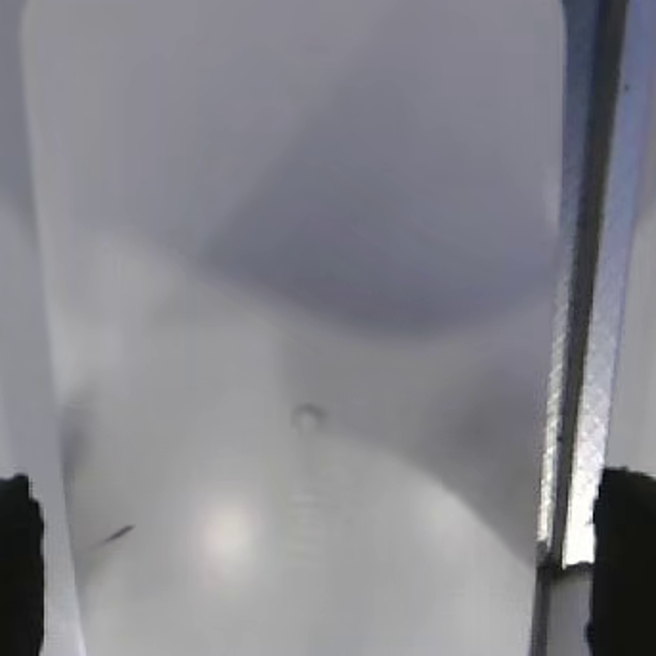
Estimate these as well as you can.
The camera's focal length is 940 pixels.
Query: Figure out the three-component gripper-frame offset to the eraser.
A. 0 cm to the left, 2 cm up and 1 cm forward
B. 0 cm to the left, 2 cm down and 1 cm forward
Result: A
